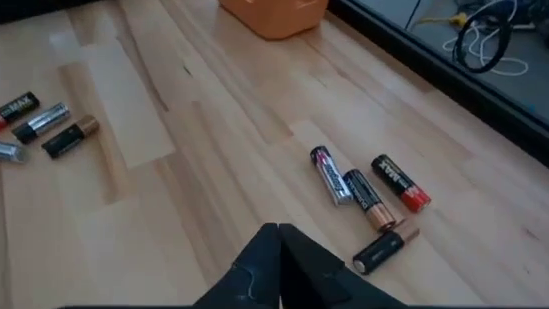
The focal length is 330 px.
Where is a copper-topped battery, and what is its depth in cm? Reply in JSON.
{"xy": [379, 216], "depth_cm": 21.8}
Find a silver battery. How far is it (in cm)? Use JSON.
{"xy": [319, 154], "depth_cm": 25.0}
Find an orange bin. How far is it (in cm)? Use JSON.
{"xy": [277, 18], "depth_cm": 34.1}
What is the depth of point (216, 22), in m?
0.393
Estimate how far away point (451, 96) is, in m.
0.302
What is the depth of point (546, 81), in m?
1.582
